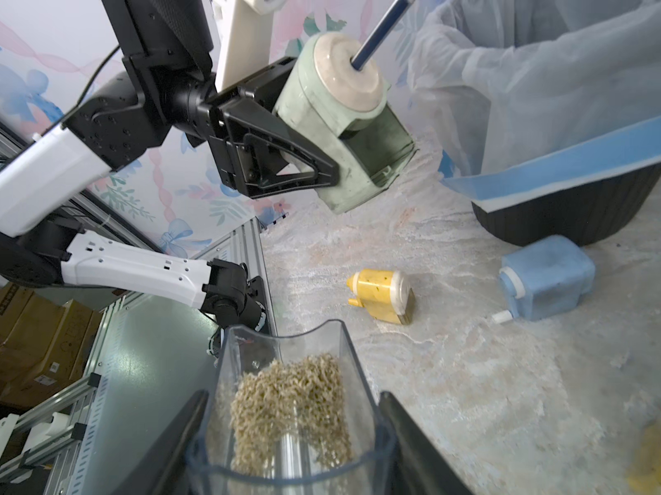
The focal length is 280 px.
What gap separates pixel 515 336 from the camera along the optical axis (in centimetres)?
37.2

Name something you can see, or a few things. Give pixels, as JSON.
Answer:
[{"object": "clear plastic tray", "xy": [289, 342]}]

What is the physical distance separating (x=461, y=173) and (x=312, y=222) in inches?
13.66

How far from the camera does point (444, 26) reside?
30.9 centimetres

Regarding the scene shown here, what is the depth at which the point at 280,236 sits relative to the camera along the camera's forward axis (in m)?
0.67

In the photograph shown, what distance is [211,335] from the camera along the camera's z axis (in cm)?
57.3

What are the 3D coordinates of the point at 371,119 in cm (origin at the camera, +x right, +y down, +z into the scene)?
(2.2, -6.9, 16.3)

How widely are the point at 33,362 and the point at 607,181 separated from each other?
9.161 feet

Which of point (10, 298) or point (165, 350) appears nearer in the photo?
point (165, 350)

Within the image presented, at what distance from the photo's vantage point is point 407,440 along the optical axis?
0.223 ft

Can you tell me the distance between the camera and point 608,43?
20.5 centimetres

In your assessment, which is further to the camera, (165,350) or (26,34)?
(165,350)

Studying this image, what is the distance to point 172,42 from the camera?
0.657ft

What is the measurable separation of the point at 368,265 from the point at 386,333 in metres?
0.12

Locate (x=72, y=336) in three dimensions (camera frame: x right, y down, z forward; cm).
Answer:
(-194.6, 62.9, 187.6)

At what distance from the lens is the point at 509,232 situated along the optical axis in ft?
1.39

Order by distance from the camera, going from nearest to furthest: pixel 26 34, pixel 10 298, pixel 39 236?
1. pixel 39 236
2. pixel 26 34
3. pixel 10 298

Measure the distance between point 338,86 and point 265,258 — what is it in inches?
21.10
